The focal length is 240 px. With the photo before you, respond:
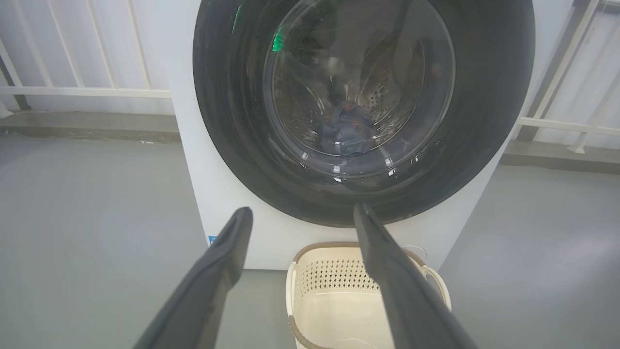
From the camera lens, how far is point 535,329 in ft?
1.867

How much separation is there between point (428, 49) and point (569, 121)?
1.119 metres

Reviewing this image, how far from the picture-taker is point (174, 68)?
1.129 feet

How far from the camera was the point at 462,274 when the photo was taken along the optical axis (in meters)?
0.704

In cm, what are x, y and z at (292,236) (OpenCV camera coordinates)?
(-4.1, 12.3, 57.9)

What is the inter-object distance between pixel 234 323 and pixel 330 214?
1.040 ft

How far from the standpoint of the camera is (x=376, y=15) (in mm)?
341

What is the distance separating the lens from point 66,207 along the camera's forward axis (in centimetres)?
69.9

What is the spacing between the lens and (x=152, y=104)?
1.019 meters

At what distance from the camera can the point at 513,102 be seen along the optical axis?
336 millimetres

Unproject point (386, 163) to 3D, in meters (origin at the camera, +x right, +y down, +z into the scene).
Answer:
(0.154, -0.046, 0.468)

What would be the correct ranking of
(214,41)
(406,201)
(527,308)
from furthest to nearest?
(527,308)
(406,201)
(214,41)

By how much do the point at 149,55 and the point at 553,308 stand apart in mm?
1579

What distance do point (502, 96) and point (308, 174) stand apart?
337 millimetres

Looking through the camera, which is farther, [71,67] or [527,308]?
[71,67]

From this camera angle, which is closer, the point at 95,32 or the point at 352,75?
the point at 352,75

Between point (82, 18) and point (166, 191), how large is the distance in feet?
2.337

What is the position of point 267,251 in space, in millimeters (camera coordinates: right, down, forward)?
(-106, 165, 596)

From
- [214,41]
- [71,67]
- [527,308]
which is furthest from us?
[71,67]

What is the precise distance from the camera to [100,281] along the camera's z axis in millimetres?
538

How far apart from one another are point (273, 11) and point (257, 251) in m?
0.499

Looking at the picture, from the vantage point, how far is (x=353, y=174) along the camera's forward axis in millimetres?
482

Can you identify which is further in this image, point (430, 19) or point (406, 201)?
point (406, 201)
